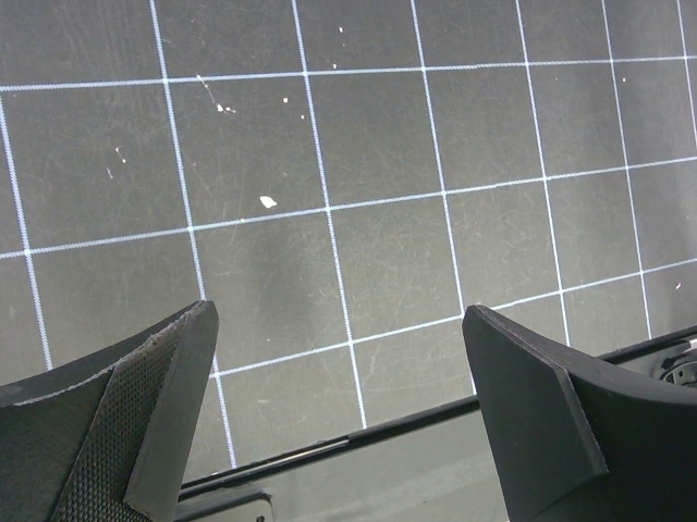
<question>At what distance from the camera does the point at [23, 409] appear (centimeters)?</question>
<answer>6.2</answer>
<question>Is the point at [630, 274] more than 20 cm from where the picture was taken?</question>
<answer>yes</answer>
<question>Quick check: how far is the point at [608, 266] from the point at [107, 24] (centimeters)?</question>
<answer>47.6</answer>
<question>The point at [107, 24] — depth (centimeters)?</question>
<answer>29.5</answer>
